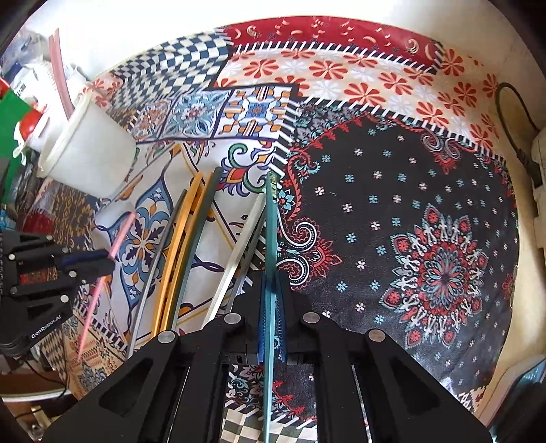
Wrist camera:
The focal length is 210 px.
Q1. Not the pixel distance, the real one: how far is point 273,68 from point 389,307? [inches] Just the number.
A1. 9.5

Q2. Range to point 273,68? [inches] Just the number.
A2. 7.1

Q3. Tell me how far into the scene point 218,76 sits, measured from the camera. [inches] Just the number.
A3. 7.5

Q4. Give me the depth of point 356,250. [inches] Just the number.
A4. 4.9

Q5. For this image, determine the depth of point 226,145. [inches] Just the number.
A5. 6.3

Q6. From this vantage point, how far off is point 161,91? [inches] Just the number.
A6. 8.2

